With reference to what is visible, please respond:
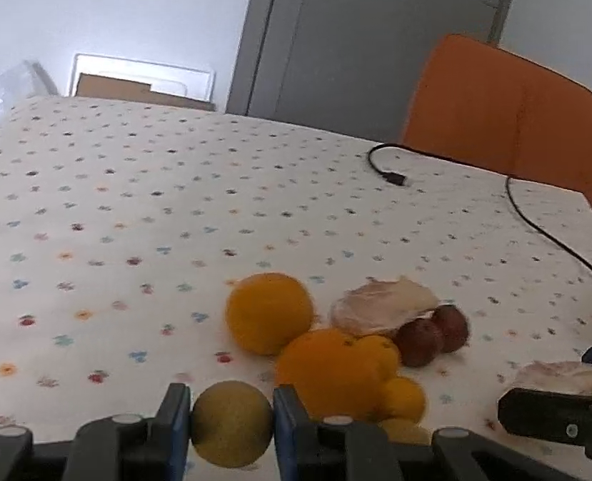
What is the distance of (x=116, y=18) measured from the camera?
1.523 metres

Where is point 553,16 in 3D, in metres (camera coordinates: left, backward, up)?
(-0.826, -1.437, 0.710)

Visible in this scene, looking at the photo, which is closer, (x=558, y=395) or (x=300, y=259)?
(x=558, y=395)

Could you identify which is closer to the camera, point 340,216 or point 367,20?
point 340,216

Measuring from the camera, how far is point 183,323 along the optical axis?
0.240 m

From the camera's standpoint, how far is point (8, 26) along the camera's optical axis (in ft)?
4.769

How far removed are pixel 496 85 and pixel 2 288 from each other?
0.796 meters

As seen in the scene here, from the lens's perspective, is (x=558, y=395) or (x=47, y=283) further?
(x=47, y=283)

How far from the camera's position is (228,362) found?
225 mm

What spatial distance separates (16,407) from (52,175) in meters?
0.205

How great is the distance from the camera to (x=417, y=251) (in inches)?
14.66

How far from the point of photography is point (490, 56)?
31.53 inches

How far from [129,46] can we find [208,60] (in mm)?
260

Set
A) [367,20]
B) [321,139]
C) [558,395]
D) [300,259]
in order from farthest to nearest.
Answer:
[367,20]
[321,139]
[300,259]
[558,395]

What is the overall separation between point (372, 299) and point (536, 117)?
737 mm

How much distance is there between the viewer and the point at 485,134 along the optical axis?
2.626 ft

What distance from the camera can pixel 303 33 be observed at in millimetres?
1633

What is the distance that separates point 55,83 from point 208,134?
1.372 meters

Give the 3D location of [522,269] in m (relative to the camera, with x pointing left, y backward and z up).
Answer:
(-0.182, -0.400, -0.021)

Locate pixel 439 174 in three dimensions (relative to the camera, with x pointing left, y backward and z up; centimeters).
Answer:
(-15.4, -55.4, 7.2)

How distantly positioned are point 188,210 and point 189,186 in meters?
0.039

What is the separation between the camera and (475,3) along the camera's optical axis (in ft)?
5.451

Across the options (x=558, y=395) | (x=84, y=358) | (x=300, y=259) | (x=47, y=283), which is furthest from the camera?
(x=300, y=259)
